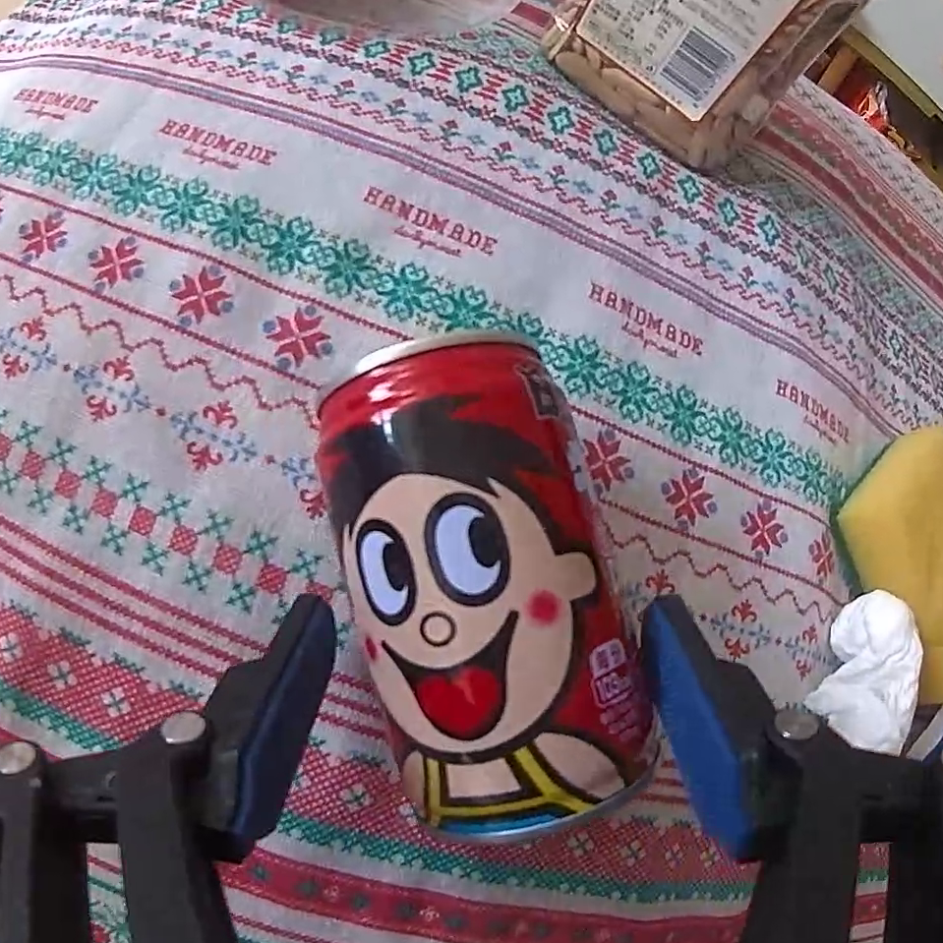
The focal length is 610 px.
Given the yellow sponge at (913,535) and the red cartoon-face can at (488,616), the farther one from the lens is the yellow sponge.
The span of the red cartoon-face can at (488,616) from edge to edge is 1.7 inches.
